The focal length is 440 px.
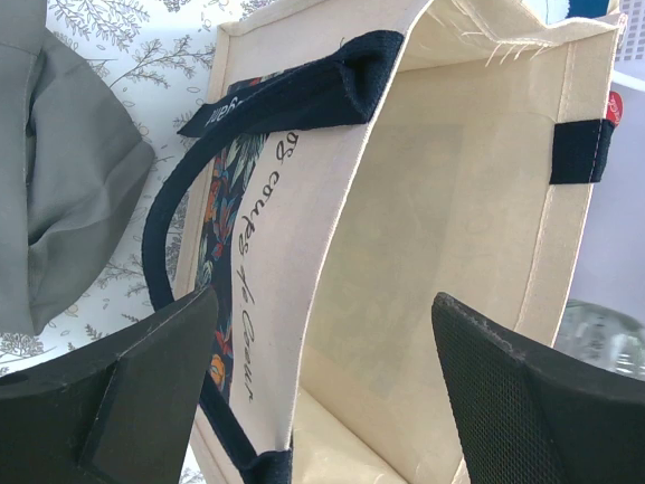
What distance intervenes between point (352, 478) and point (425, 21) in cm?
29.5

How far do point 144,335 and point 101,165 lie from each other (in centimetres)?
26.9

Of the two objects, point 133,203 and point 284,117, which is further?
point 133,203

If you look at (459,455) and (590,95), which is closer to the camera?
(590,95)

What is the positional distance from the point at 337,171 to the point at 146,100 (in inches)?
10.15

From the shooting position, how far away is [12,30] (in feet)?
0.942

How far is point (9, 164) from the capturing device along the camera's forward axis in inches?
11.48

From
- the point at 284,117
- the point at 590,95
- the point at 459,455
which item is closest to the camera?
the point at 284,117

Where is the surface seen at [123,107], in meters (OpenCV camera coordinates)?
(-0.157, -0.106, 0.346)

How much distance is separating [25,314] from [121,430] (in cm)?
28.9

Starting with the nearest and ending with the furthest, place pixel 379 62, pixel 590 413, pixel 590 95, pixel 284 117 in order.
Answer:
pixel 590 413 → pixel 379 62 → pixel 284 117 → pixel 590 95

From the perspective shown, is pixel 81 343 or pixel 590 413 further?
pixel 81 343

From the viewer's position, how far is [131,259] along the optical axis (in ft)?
1.240

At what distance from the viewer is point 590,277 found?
0.748 metres

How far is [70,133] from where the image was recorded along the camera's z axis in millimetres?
312

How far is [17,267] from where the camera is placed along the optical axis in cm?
29.9

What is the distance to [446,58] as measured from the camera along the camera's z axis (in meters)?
0.304

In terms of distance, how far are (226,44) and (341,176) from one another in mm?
271

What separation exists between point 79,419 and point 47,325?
1.114 feet

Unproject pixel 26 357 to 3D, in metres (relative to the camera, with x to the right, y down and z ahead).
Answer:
(-0.238, 0.092, 0.348)

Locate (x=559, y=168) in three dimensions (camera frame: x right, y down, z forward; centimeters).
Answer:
(14.2, -4.4, 26.0)

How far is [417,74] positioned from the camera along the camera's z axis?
35.1 cm

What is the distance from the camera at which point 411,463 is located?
321 millimetres
